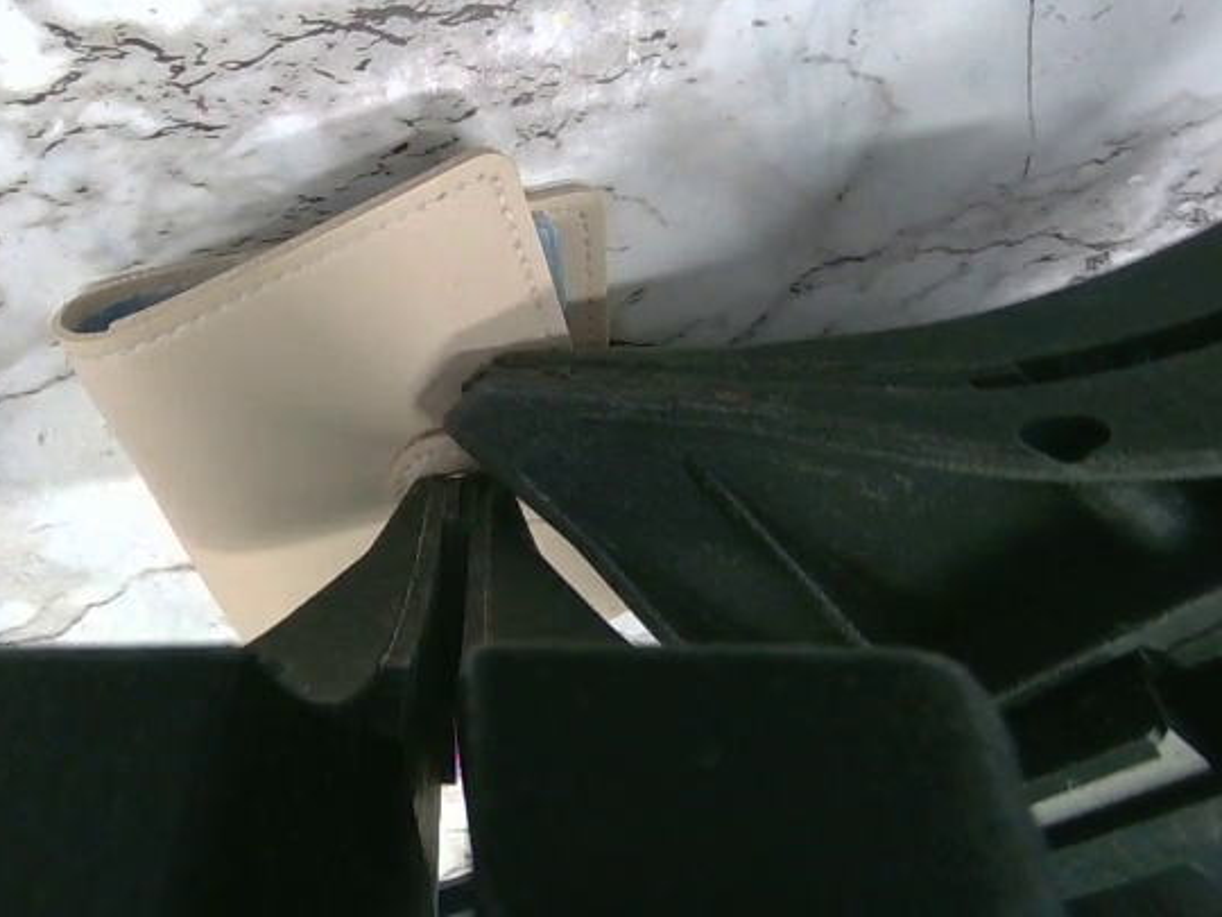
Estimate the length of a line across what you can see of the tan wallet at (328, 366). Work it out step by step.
Actual span ≈ 8.2 cm
Opposite edges: (145, 480), (601, 198)
Span in pixels = sqrt((601 - 145)^2 + (480 - 198)^2) = 536 px
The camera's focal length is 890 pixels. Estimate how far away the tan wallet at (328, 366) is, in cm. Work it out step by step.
Depth = focal length * actual span / span in pixels = 890 * 8.2 / 536 = 13.6 cm
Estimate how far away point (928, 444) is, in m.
0.111
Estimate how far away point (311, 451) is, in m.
0.138
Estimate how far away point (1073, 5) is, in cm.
14.4
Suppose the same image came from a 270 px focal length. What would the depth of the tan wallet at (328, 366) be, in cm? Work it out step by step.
Depth = focal length * actual span / span in pixels = 270 * 8.2 / 536 = 4.1 cm
